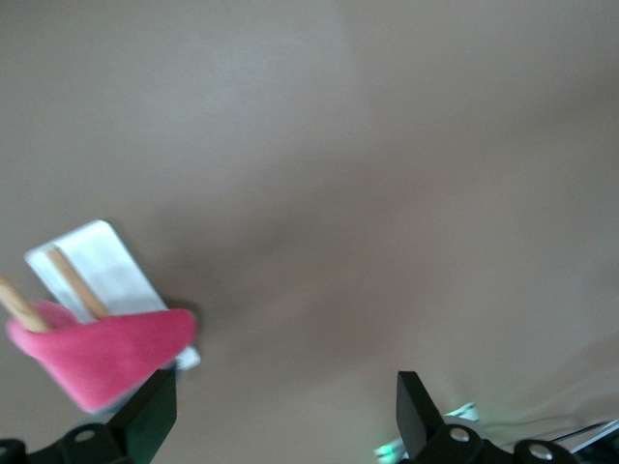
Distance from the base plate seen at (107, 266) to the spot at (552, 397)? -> 0.834 m
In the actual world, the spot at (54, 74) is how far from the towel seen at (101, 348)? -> 0.314 m
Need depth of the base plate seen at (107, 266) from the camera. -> 0.490 m
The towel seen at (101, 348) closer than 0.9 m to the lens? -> yes
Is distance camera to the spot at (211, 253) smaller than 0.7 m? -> yes
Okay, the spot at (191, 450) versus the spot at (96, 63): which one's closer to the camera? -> the spot at (96, 63)
